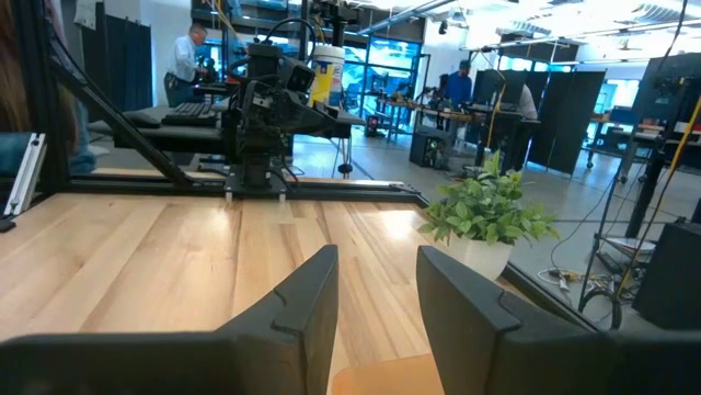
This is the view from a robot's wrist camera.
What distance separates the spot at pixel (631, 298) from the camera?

213.1 centimetres from the camera.

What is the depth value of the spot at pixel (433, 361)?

Looks like 35.7 centimetres.

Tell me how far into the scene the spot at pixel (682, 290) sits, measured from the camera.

Roughly 183.0 centimetres.

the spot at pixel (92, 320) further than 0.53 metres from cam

no

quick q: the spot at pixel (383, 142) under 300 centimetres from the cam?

no

